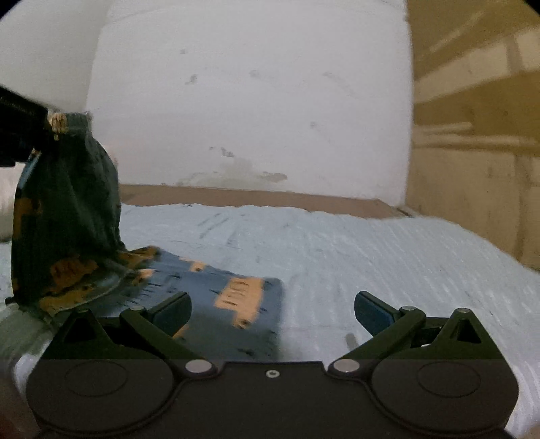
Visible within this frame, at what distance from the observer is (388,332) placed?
7.2 cm

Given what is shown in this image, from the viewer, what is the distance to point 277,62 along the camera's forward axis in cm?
125.0

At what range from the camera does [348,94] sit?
4.140 ft

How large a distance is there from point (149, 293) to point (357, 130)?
140.3cm

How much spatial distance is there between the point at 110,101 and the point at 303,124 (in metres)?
1.403

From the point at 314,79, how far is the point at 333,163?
1.709 feet

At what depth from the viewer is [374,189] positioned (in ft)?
4.565

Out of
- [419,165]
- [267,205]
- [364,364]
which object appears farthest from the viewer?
[419,165]

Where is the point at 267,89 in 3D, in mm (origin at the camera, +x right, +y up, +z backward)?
(-32, 824, -1305)

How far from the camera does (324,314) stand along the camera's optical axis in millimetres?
229

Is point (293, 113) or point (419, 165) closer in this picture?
point (419, 165)

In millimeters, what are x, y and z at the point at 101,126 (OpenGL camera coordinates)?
(-1280, 785, -1438)

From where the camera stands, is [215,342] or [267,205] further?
[267,205]

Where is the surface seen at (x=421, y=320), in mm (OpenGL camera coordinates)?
(56, -33, -78)

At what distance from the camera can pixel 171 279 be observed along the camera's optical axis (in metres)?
0.262

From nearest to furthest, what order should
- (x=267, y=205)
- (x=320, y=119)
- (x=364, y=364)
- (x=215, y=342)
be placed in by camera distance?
(x=364, y=364)
(x=215, y=342)
(x=267, y=205)
(x=320, y=119)

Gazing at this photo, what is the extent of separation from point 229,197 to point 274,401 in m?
1.171

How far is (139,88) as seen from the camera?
1.349 metres

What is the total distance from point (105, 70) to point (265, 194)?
1618mm

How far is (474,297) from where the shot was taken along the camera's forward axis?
24.8 centimetres

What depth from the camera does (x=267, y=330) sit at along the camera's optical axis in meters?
0.195

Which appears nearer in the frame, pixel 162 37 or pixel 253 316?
pixel 253 316

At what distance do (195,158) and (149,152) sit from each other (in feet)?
1.160
